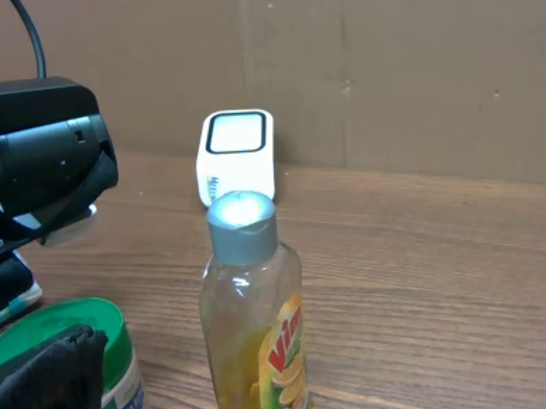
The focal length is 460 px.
Operator: For the bottle cap near (241, 210), is its width over 0.05 metres? (Y/N)
Robot: N
Operator: the depth at the bottle cap near (241, 210)? Reply in plain English.
Robot: That's 0.206 metres.
